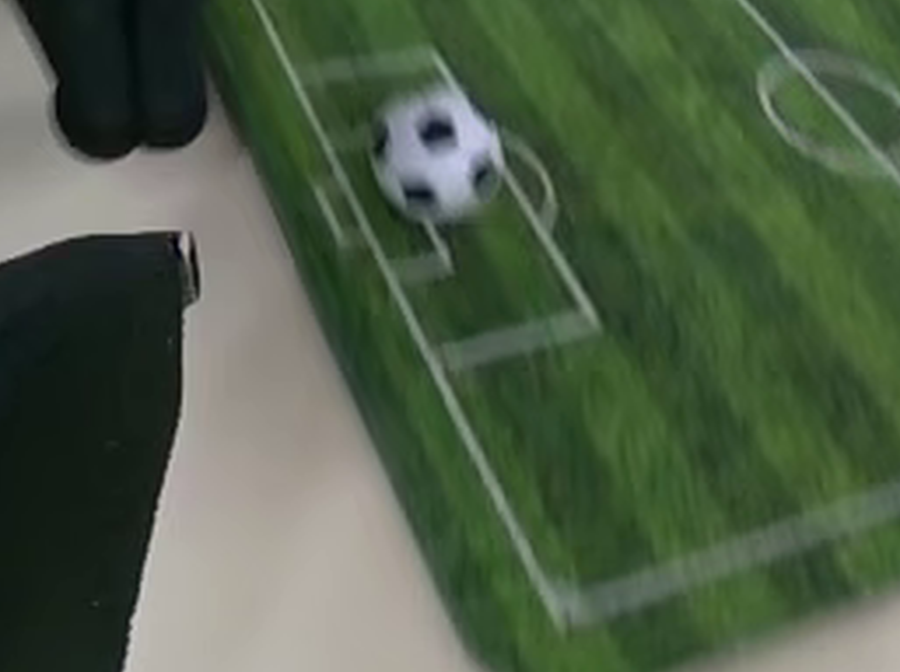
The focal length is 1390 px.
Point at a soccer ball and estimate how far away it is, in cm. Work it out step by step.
Location: (439, 159)
Endpoints: (437, 89), (437, 222)
Size in the image = 222 − 89 = 133 px
Physical size ≈ 2.4 cm
Depth = focal length × physical size / size in the image = 1390 × 2.4 / 133 = 25.1 cm
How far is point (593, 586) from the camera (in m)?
0.196
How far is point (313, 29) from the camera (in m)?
0.286
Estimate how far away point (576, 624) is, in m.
0.191
